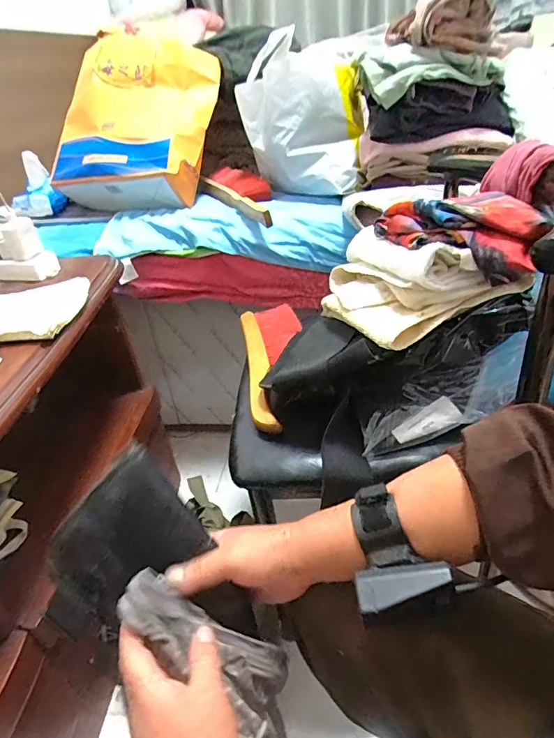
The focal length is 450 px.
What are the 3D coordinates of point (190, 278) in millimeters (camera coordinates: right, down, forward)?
(-171, -179, 894)

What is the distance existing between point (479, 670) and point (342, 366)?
11.66 inches

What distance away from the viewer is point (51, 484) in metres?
0.893

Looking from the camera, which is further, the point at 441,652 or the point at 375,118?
the point at 375,118

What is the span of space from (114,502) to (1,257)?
0.549 meters

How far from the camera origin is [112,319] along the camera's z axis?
85.0cm

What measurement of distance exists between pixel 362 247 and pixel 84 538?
1.527ft

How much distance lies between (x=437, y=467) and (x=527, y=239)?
27.8 centimetres

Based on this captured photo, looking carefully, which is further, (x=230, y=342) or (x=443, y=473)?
(x=230, y=342)

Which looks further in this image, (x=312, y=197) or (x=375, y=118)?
(x=312, y=197)

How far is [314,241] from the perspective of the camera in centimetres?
84.7

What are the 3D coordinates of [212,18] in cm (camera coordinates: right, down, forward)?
(-27.3, -148.4, 190.7)

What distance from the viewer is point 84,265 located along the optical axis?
0.752 meters

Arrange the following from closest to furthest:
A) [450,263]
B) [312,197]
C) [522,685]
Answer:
[522,685]
[450,263]
[312,197]

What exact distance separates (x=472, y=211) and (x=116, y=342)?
65.8 centimetres

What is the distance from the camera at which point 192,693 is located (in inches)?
11.69

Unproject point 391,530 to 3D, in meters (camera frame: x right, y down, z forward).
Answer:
(0.085, 0.121, 0.337)

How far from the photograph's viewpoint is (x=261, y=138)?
0.897 metres

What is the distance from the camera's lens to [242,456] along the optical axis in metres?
0.568

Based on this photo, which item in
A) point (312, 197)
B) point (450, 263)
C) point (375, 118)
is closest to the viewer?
point (450, 263)

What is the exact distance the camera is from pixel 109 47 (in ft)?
3.125

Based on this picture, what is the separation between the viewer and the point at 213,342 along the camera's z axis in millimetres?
1060

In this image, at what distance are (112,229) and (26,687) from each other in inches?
31.01
